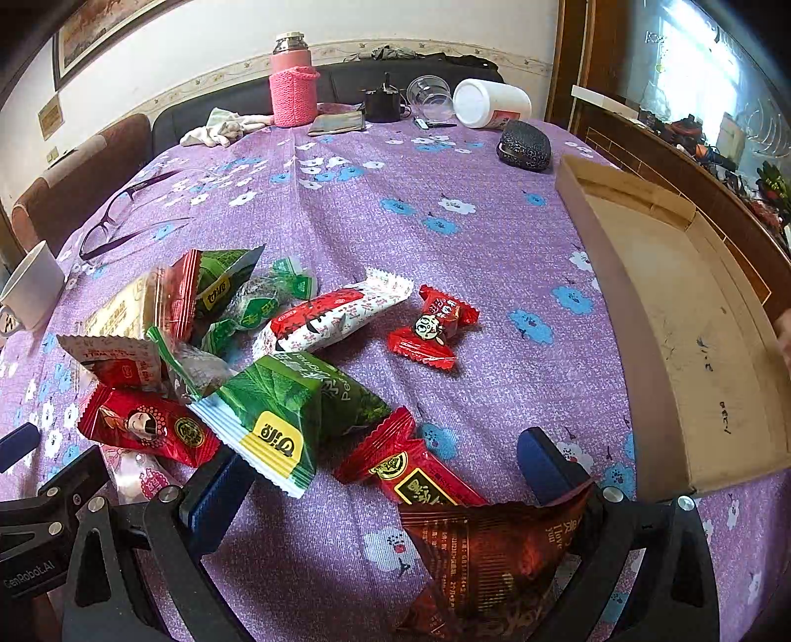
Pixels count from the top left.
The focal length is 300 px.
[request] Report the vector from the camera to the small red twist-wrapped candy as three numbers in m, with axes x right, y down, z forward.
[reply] [0.018, -0.006, 0.125]
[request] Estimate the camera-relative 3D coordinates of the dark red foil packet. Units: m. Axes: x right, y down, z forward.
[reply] [0.024, 0.052, 0.056]
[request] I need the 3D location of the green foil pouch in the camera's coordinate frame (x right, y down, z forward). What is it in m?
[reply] [-0.027, 0.019, 0.080]
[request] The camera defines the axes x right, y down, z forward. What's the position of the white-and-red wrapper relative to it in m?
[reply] [-0.022, -0.010, 0.126]
